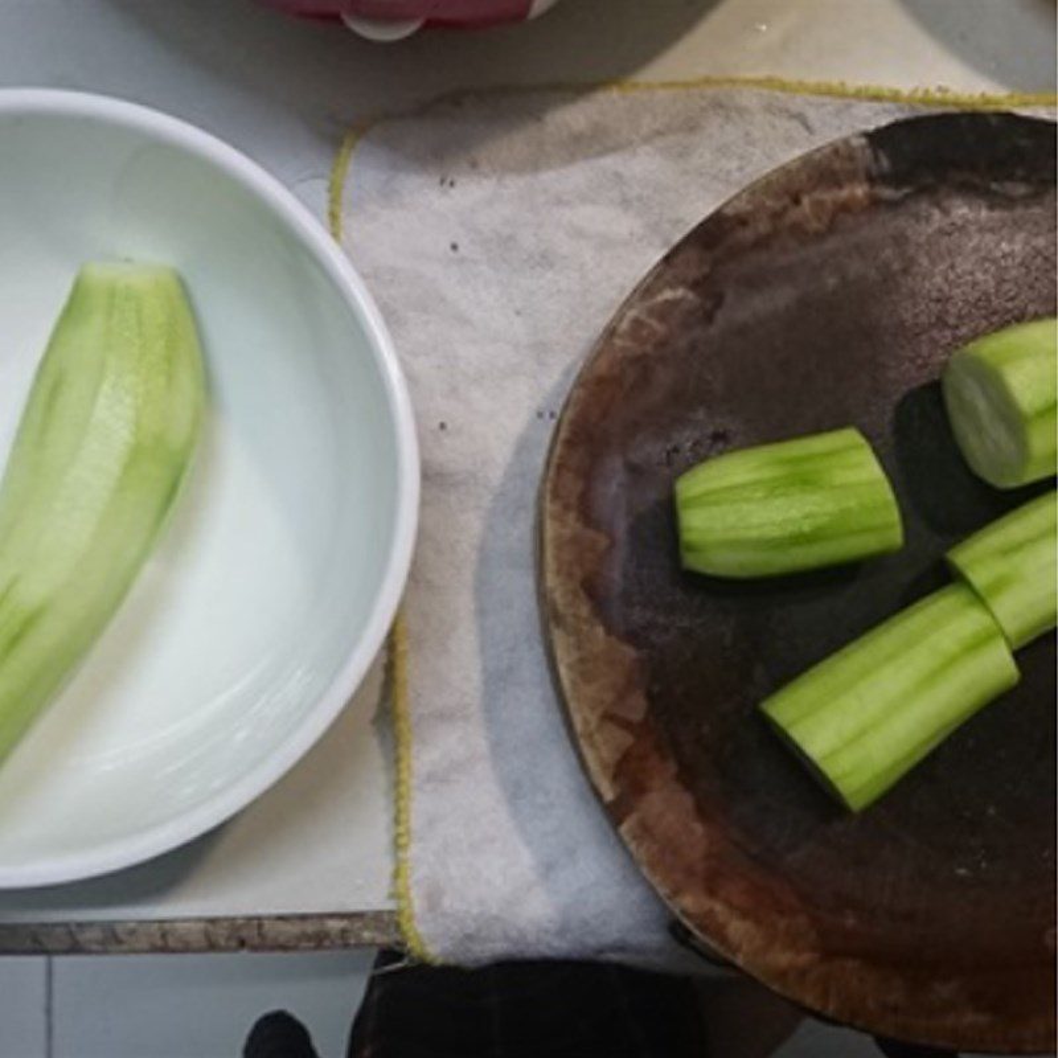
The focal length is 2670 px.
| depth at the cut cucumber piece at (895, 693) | 0.897 m |
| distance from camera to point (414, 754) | 0.940 m |
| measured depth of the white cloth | 0.965 m |
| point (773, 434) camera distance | 0.937 m |
